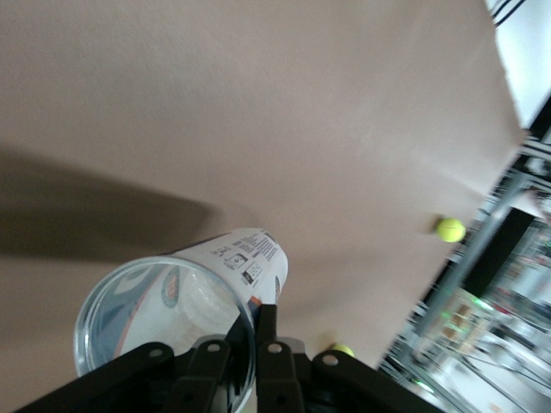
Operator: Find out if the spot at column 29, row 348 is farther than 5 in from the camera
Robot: yes
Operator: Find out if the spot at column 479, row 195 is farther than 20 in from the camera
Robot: yes
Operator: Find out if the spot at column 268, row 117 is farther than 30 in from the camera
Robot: no
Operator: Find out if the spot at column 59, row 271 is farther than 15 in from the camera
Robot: no
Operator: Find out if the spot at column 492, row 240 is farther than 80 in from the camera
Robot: no
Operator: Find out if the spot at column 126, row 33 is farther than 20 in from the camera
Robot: no
